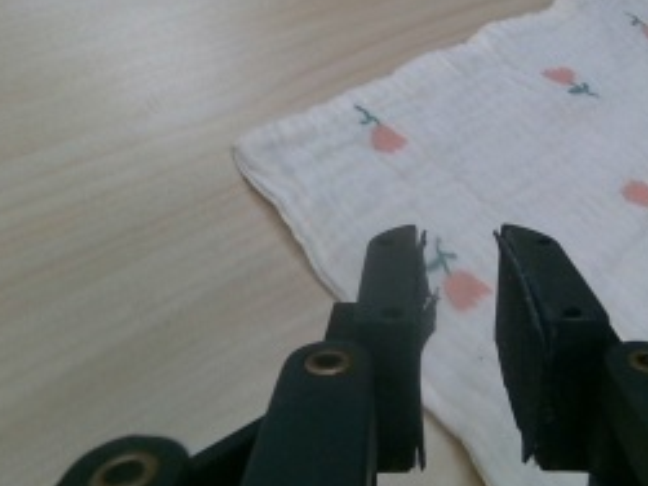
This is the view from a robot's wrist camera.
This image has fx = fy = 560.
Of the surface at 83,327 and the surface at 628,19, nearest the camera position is the surface at 83,327.
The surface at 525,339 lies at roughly 7.9 cm from the camera.
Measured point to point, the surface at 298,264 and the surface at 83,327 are 6.7 cm apart.
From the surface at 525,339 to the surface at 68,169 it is 18.4 cm.
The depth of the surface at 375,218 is 20.9 cm.
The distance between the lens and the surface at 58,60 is 24.7 cm.
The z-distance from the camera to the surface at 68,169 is 21.4 cm.
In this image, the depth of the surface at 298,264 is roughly 19.5 cm.
